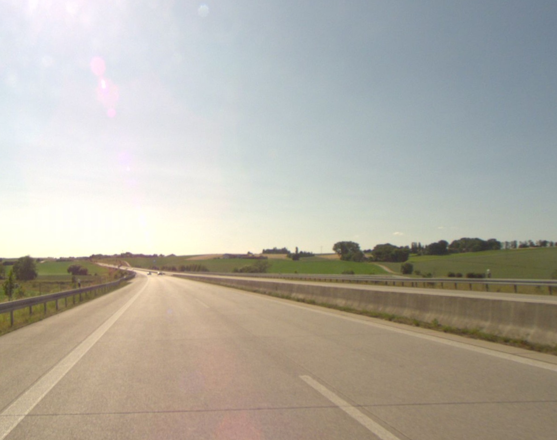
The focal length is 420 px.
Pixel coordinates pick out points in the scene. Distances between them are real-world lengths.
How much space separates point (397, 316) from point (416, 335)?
80.8 inches

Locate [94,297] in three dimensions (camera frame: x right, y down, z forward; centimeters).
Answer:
(-1165, 477, 2479)

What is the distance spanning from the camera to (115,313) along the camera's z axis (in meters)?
16.1

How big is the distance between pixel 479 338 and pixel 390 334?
1822 mm

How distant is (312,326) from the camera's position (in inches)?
487

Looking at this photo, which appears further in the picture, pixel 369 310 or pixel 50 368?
pixel 369 310

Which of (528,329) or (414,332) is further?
(414,332)

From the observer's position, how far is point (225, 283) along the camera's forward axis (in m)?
43.4

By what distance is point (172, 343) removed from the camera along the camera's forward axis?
30.5ft

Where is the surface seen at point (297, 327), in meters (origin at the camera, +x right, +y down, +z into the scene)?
(0.44, 2.98, 12.12)

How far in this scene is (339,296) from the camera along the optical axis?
17132mm

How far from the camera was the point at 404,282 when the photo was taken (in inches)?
1508

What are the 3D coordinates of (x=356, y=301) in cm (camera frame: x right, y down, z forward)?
(247, 282, 1569)

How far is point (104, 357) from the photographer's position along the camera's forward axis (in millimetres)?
7535

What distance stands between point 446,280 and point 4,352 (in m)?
29.9

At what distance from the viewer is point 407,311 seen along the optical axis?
12.8 metres

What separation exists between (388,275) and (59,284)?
27.7m

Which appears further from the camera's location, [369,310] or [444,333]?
[369,310]

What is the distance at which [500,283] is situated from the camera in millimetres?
28157

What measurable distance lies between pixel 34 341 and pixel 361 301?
10625mm

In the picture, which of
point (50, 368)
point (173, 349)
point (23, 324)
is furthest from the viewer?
point (23, 324)

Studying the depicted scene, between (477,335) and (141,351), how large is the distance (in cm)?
707

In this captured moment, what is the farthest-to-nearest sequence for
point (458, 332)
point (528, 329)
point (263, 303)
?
point (263, 303) > point (458, 332) > point (528, 329)
